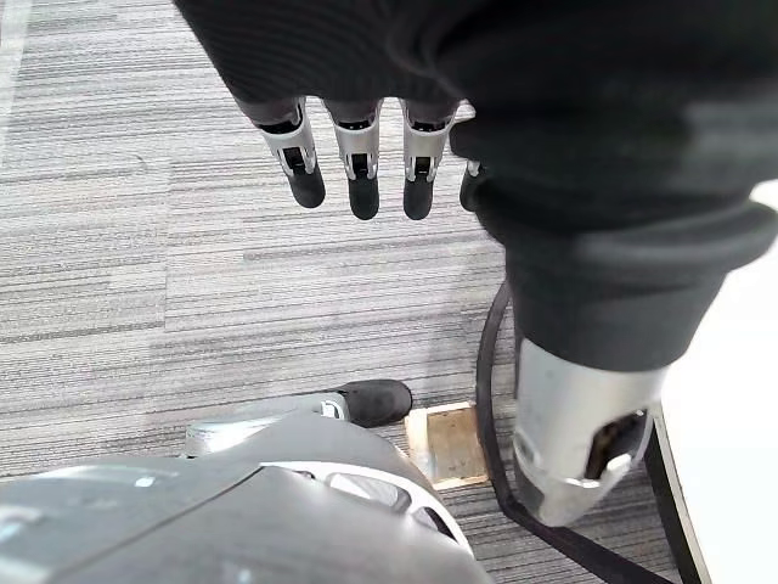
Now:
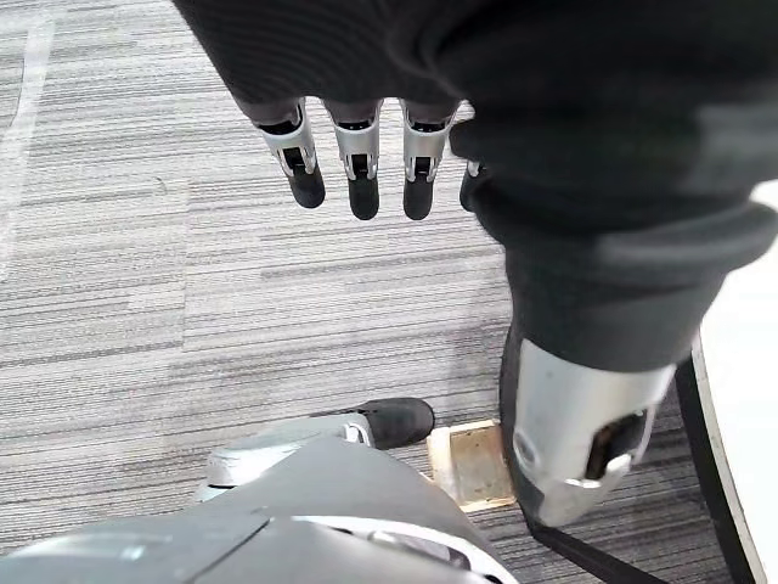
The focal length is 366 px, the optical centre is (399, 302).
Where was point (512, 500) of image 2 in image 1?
[485, 478]
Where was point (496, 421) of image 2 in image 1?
[472, 403]
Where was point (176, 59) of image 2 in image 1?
[158, 33]
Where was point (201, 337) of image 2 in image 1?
[182, 318]
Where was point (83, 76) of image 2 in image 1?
[61, 50]
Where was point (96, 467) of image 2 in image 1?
[78, 444]
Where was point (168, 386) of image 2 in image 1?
[150, 365]
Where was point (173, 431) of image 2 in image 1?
[154, 409]
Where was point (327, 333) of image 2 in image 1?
[309, 316]
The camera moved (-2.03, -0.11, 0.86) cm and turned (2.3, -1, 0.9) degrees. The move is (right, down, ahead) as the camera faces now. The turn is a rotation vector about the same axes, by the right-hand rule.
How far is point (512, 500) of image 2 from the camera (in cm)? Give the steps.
In image 1: (485, 478)
Lens distortion: small
Corrected for the turn = (485, 478) rotated by (-2.3, 1, -0.9) degrees = (497, 496)
Disparity in x = 497 - 512 = -15 px
Pixels from centre = 497 - 399 = 98 px
Depth = (focal length × move right - pixels from centre × move ahead) / disparity = (366 × (-2.03) - 98 × 0.86) / (-15) = (-742.98 - 84.28) / (-15) = -827.26 / (-15) = 55.2 cm
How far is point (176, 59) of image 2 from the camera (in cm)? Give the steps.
In image 1: (158, 33)
Lens distortion: small
Corrected for the turn = (158, 33) rotated by (-2.3, 1, -0.9) degrees = (170, 61)
Disparity in x = 170 - 176 = -6 px, too small to triangulate
Depth by eye ≈ 77.1 cm
